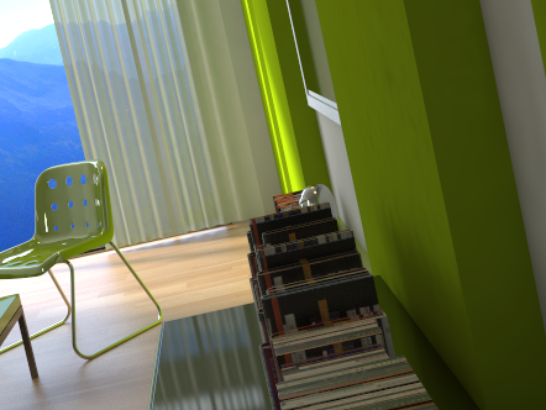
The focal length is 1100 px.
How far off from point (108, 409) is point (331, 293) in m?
2.45

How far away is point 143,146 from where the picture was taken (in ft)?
22.1

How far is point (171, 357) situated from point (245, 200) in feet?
15.2

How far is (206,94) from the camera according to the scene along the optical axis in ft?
22.1

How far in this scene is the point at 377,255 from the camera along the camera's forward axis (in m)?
2.48

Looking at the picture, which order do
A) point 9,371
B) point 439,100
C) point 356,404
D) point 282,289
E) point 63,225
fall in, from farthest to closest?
point 63,225
point 9,371
point 282,289
point 439,100
point 356,404

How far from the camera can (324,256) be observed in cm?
184

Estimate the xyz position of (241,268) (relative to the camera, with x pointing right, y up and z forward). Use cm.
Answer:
(-16, -32, 563)

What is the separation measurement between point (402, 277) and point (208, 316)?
1.68 feet

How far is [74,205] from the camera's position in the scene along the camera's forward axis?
4962 mm

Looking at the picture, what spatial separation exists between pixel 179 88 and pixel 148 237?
95cm

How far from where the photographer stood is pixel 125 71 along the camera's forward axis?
665 centimetres

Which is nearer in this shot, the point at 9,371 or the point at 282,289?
the point at 282,289

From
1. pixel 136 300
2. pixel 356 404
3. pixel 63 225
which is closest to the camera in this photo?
pixel 356 404

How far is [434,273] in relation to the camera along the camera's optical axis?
1.76 m

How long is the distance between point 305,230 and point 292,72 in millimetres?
2374

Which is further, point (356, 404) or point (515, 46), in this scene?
point (515, 46)

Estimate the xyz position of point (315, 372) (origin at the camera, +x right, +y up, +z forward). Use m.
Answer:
(0.05, -0.20, 1.37)

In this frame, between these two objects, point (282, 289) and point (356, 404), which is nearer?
point (356, 404)

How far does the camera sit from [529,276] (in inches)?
61.2

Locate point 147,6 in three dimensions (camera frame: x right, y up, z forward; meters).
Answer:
(-0.77, 1.21, 6.60)

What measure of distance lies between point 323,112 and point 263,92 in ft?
8.55

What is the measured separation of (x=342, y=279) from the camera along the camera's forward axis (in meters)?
1.57
